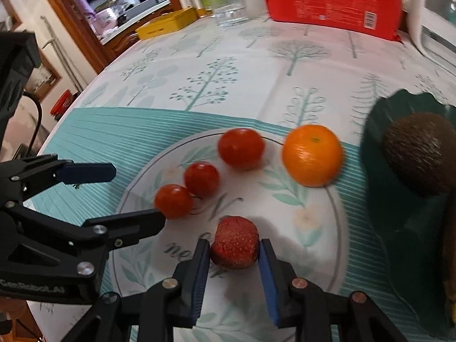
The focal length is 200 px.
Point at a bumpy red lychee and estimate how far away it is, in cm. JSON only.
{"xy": [235, 241], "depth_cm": 11.0}
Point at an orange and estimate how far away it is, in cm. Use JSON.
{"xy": [312, 155], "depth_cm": 12.1}
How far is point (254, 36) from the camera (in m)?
0.284
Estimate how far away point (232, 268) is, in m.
0.115
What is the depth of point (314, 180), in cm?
12.8
